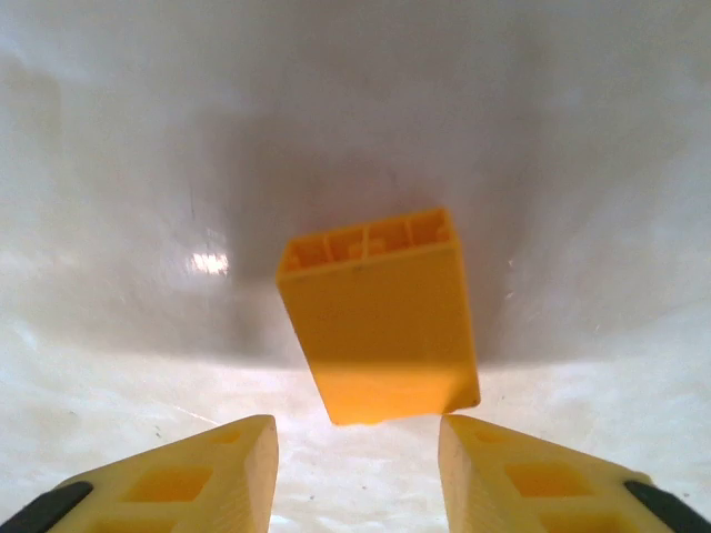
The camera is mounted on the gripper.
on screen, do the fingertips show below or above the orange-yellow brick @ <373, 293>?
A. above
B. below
B
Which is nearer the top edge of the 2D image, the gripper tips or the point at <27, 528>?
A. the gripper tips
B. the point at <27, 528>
A
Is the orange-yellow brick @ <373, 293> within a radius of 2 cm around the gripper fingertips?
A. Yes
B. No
B
